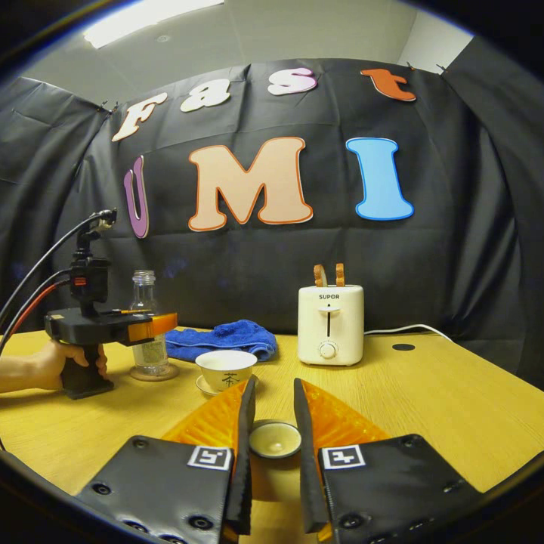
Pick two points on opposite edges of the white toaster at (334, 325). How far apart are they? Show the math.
Physical size ≈ 12.3 cm
Edge pixels: (298, 325), (363, 325)
Size in pixels = 363 − 298 = 65 px
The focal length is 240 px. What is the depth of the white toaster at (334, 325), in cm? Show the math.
Distance = focal length × physical size ÷ size in pixels = 240 × 12.3 ÷ 65 = 45.4 cm
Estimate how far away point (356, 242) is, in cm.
61.7
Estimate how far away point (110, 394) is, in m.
0.260
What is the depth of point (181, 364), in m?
0.436
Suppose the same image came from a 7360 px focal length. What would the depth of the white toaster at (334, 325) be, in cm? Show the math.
Distance = focal length × physical size ÷ size in pixels = 7360 × 12.3 ÷ 65 = 1392.7 cm
